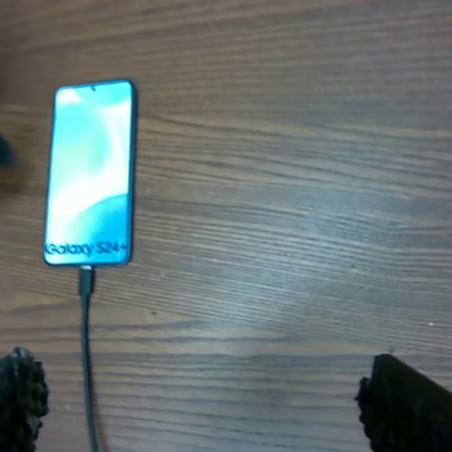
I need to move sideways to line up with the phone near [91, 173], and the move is 4 inches to the left.
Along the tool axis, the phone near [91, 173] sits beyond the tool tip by 10 inches.
